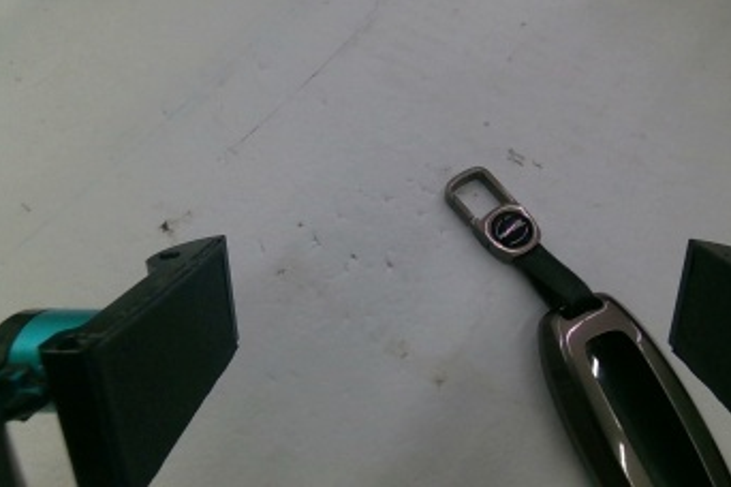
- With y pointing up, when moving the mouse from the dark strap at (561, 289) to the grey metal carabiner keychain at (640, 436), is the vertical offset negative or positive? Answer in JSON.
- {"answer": "negative"}
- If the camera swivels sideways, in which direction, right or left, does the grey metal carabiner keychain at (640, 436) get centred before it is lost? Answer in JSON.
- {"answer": "right"}
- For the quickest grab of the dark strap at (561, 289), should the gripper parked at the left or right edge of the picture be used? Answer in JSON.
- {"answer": "right"}
